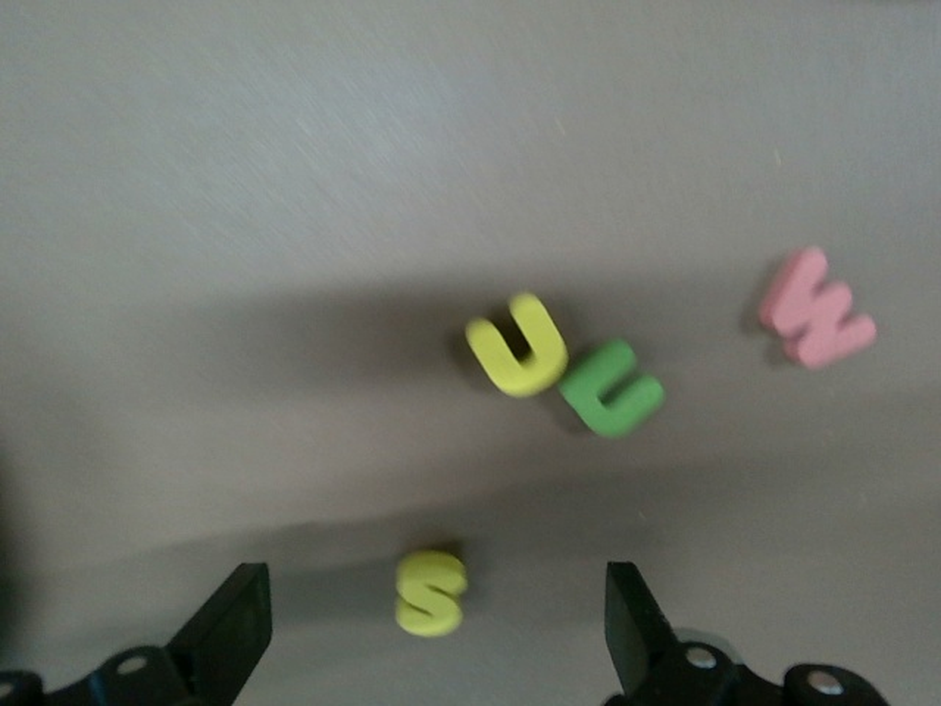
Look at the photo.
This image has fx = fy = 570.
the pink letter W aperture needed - 24mm
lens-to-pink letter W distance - 169mm
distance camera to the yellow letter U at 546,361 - 162mm
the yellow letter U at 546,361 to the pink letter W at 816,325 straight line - 83mm
